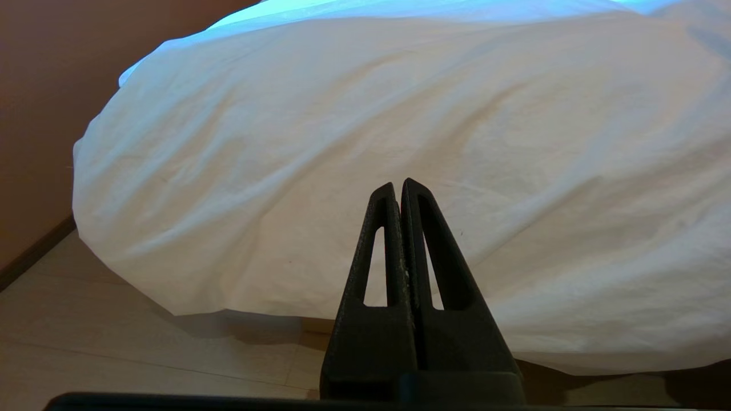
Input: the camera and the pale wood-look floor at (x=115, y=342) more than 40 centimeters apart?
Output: yes
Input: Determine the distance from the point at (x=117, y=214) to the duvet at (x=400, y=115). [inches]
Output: Just about 16.0 inches.
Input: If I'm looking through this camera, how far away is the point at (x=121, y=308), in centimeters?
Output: It's roughly 95.8 centimeters from the lens.
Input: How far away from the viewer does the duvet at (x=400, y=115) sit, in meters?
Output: Looks like 0.432 meters.
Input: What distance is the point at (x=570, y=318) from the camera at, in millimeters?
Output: Its depth is about 397 millimeters.
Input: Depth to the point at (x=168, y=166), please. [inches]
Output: Looks like 19.3 inches.
